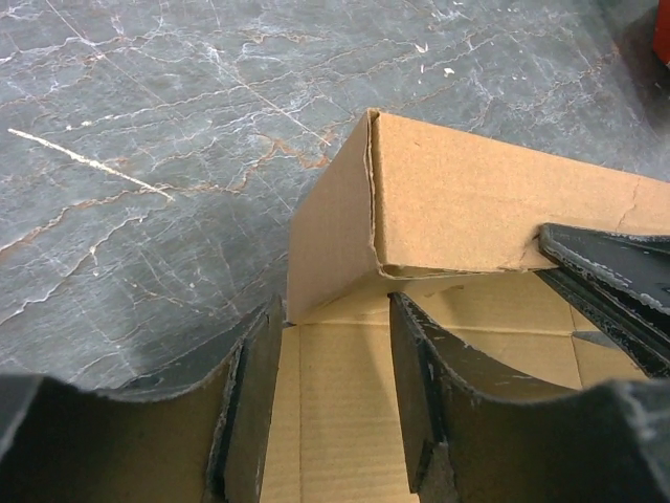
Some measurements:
lens-to-point at 206,425 distance (millimetres) = 66
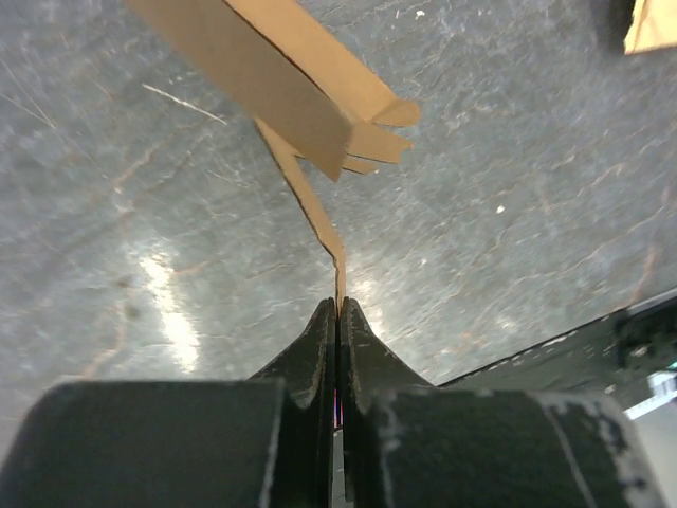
lens-to-point at 452,125 distance (millimetres) = 402
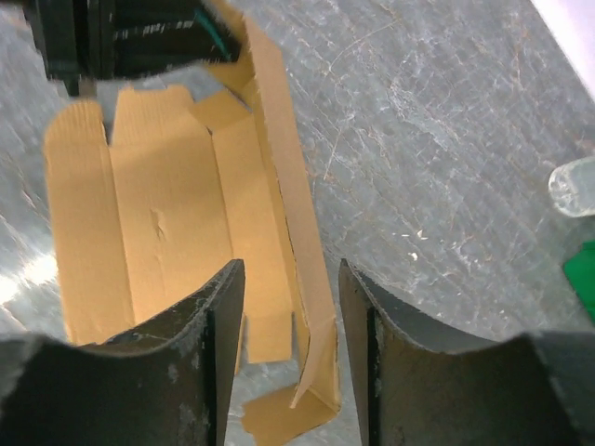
lens-to-point at 18,149 distance (millimetres) = 305
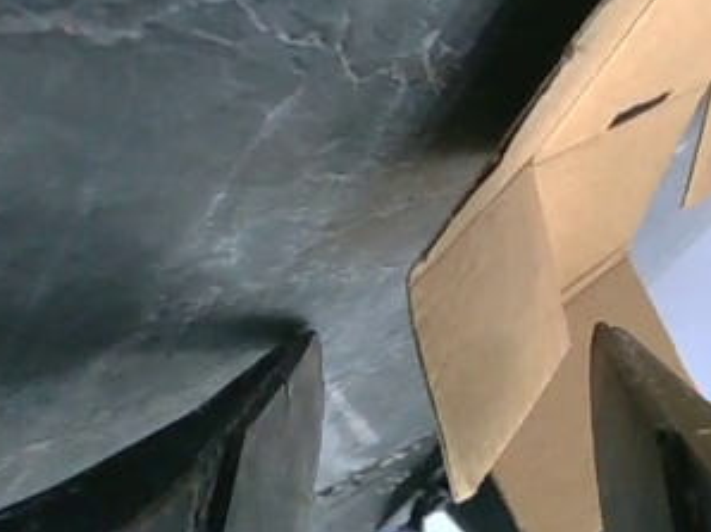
lens-to-point at 206,170 distance (millimetres) = 88
